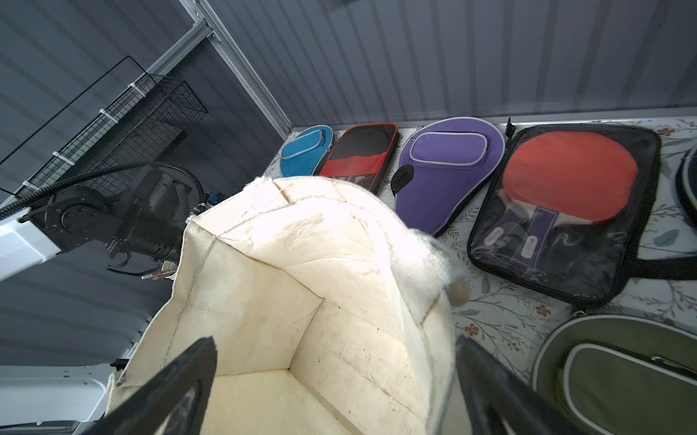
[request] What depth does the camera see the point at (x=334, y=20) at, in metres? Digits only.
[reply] 0.528
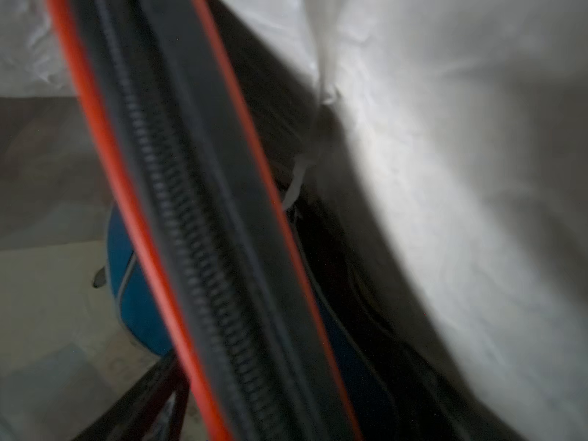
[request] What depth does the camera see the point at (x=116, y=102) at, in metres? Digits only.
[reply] 0.051
